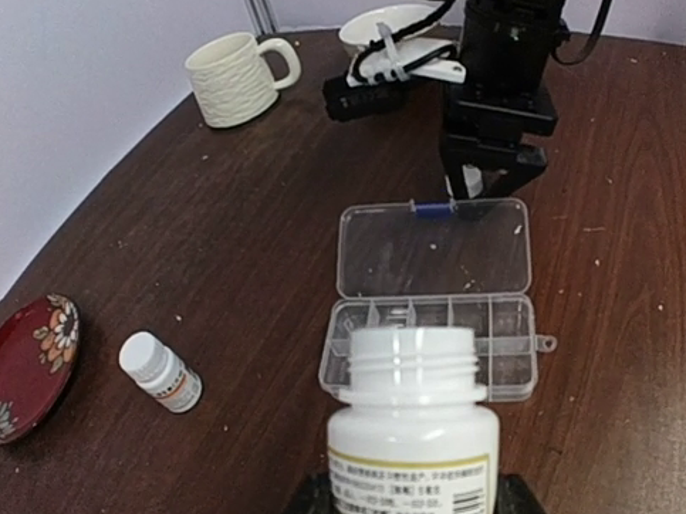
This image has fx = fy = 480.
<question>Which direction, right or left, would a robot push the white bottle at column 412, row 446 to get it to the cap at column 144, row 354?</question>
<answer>left</answer>
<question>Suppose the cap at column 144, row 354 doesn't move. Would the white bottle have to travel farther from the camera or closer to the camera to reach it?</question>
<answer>farther</answer>
